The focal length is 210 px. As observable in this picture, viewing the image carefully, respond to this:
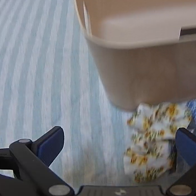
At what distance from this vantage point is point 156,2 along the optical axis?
313mm

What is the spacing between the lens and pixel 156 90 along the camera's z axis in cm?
19.6

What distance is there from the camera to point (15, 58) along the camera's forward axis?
0.300 m

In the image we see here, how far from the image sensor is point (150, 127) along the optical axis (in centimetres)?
19.1

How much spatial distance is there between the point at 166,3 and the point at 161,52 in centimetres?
21.9

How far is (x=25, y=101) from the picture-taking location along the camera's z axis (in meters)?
0.259

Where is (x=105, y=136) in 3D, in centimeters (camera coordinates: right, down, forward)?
(0.8, 4.2, 22.5)

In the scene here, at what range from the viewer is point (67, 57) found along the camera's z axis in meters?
0.289

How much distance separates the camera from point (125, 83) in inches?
7.39

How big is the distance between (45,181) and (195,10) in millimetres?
367

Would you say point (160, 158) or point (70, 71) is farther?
point (70, 71)

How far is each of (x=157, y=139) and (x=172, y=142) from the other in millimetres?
16

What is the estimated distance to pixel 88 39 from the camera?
15.7cm

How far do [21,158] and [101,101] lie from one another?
0.171 metres

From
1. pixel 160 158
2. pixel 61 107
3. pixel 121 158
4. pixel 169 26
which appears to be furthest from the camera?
pixel 169 26

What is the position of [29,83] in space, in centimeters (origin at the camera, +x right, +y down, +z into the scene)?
(-9.5, -1.9, 27.3)

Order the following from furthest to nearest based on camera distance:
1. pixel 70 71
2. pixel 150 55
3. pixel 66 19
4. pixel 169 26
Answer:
1. pixel 66 19
2. pixel 169 26
3. pixel 70 71
4. pixel 150 55

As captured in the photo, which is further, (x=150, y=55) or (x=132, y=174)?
(x=132, y=174)

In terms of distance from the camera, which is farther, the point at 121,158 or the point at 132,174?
the point at 121,158

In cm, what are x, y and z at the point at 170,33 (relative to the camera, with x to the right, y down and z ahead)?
(11.2, -10.0, 29.7)

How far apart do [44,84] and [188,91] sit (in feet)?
0.588

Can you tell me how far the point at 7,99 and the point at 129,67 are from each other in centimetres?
18.0

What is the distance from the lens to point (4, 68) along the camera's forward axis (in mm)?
292
